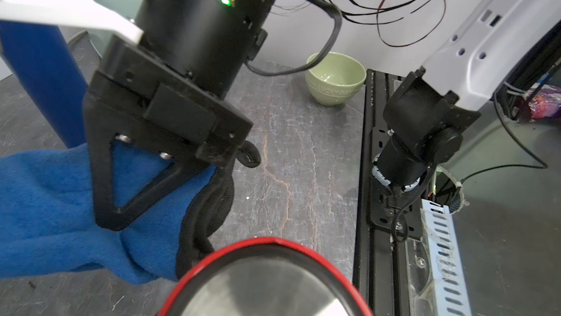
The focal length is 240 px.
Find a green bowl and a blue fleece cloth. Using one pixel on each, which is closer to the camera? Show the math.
Green bowl: pixel (333, 91), depth ≈ 44.3 cm
Blue fleece cloth: pixel (7, 221), depth ≈ 11.6 cm
Comparison: 11.6 < 44.3
Closer: blue fleece cloth
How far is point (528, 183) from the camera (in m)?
0.40
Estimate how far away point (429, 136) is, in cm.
28.2
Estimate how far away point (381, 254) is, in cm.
31.7
